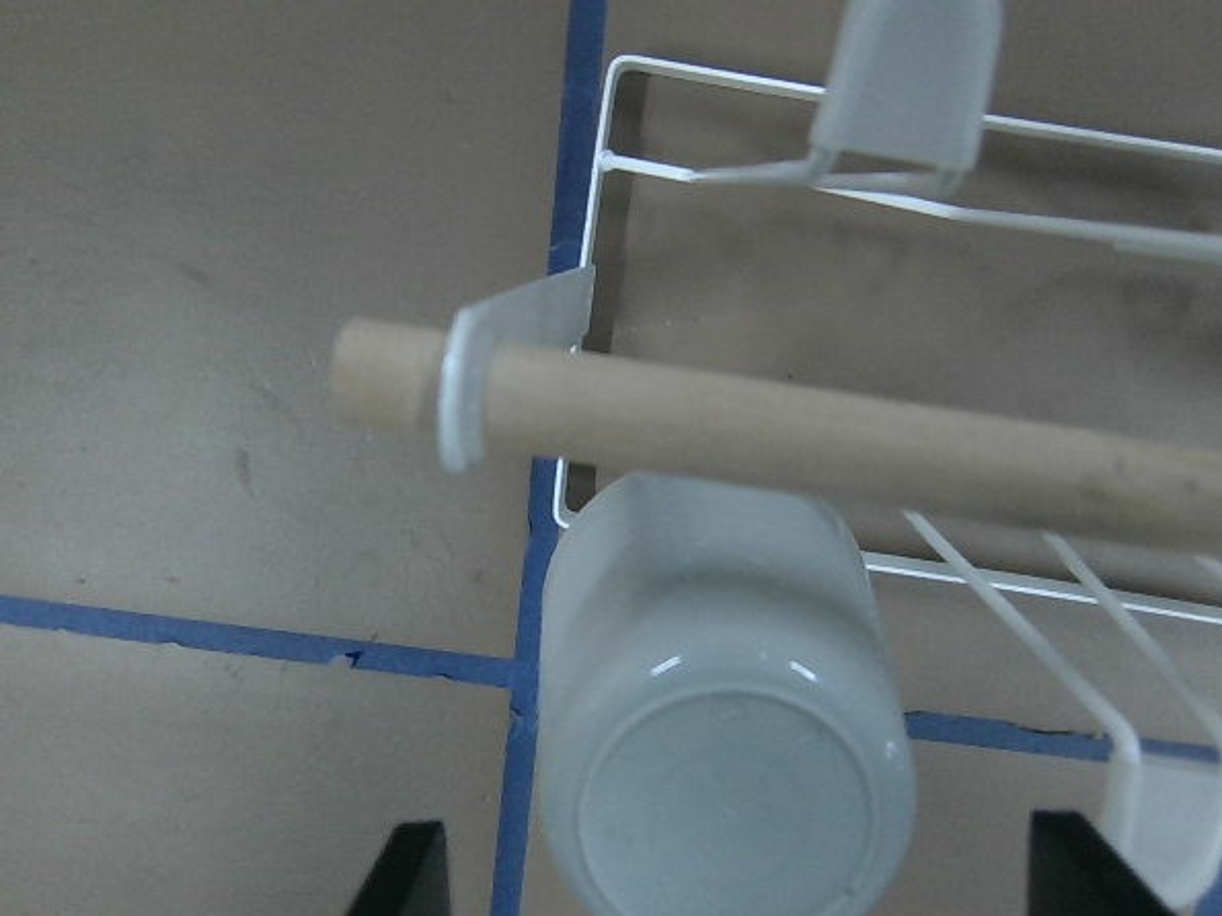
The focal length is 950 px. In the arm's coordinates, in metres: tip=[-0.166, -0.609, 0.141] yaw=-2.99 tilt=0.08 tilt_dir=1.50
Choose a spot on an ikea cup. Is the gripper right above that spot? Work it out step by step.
Ikea cup: pixel (717, 789)
Where the gripper would land: (732, 840)
Error right in the picture ~ -0.002 m
Error up in the picture ~ 0.019 m
Picture right, in the arm's axes = (cos(yaw), sin(yaw)) = (cos(-2.99), sin(-2.99)) = (-0.989, -0.151)
Picture up, in the arm's axes = (-sin(yaw), cos(yaw)) = (0.151, -0.989)
Move = error right * picture right + error up * picture up = -0.002 * (-0.989, -0.151) + 0.019 * (0.151, -0.989) = (0.005, -0.018) m
Target = tip + move = (-0.166, -0.609) + (0.005, -0.018) = (-0.161, -0.627) m
Distance to move = sqrt(0.005**2 + (-0.018)**2) = 0.019 m
Lined up (within 0.02 m)? 0.019 < 0.02, so yes
